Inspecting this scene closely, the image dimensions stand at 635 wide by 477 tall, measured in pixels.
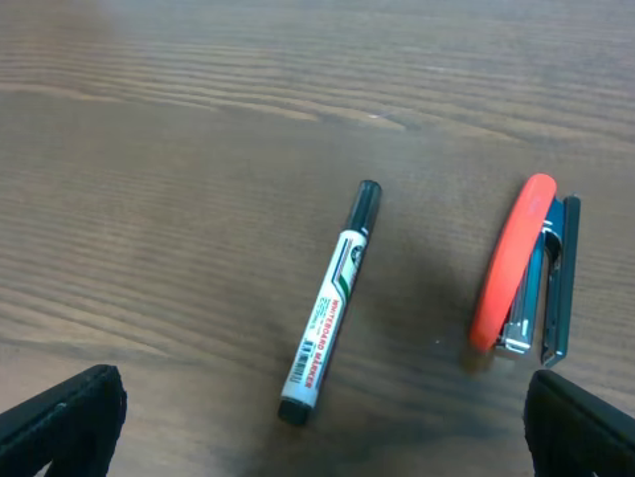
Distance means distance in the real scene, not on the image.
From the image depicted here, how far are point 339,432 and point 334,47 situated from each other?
28.9 cm

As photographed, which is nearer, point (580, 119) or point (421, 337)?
point (421, 337)

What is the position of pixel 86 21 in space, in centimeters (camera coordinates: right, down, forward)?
(-21.8, -20.4, 40.2)

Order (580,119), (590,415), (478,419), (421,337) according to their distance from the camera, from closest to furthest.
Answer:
(590,415) → (478,419) → (421,337) → (580,119)

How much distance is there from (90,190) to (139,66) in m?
0.132

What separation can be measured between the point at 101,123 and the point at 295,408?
258 millimetres

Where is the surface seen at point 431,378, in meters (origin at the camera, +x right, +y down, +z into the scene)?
(0.054, 0.066, 0.201)

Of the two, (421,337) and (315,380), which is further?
(421,337)

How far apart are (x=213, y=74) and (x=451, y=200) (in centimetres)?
21.3

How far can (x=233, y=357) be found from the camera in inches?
8.45

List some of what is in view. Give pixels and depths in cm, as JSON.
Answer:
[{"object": "red stapler", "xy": [525, 286], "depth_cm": 20.6}, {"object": "black-and-white marker", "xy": [330, 308], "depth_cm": 20.9}]

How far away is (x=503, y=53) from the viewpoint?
328mm

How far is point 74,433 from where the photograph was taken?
0.263 feet

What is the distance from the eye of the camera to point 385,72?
32.6 cm

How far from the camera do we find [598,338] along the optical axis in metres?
0.205

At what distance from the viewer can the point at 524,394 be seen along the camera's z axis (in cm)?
19.4

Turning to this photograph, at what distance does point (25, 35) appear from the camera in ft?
1.308

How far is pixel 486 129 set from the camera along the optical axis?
28.6cm
